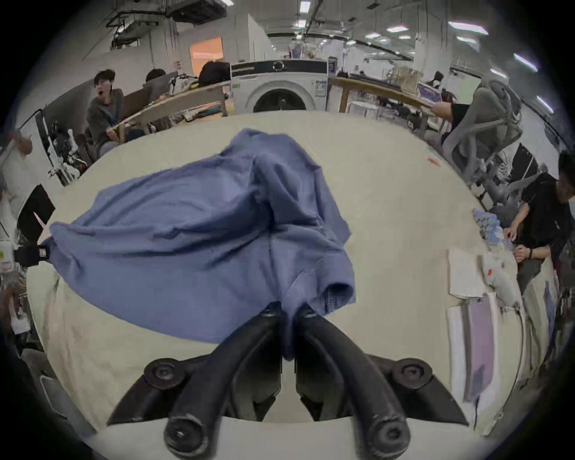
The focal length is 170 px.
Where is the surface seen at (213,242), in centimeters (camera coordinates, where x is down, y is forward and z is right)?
(1.4, 18.3, -8.4)

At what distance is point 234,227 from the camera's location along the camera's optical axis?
187mm

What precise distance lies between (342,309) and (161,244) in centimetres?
22.5

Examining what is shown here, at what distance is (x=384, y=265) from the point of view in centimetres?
18.6

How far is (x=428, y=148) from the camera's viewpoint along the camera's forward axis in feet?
1.579

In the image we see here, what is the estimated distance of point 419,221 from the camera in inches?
9.09

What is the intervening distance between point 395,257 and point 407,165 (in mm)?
313

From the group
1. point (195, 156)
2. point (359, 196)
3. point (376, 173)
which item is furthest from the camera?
point (195, 156)

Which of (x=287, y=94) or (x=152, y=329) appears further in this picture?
(x=287, y=94)

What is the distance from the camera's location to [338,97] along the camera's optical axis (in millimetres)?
866

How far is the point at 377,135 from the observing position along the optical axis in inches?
19.08

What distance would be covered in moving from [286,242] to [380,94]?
3.953 ft

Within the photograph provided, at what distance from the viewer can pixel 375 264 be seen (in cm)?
18.7

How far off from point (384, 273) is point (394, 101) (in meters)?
6.467

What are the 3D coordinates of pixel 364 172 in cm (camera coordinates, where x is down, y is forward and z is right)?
(-11.9, 31.5, 15.9)

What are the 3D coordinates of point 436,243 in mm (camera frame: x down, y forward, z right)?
(21, 203, 238)

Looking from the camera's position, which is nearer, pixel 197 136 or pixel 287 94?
pixel 197 136

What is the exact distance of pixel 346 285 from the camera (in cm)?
14.3

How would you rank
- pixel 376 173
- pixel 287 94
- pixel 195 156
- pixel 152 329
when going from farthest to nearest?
pixel 287 94, pixel 195 156, pixel 376 173, pixel 152 329

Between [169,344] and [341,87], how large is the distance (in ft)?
4.232

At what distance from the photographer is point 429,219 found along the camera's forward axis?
0.235 meters

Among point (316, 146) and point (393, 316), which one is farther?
point (316, 146)

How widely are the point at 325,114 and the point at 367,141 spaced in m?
0.334
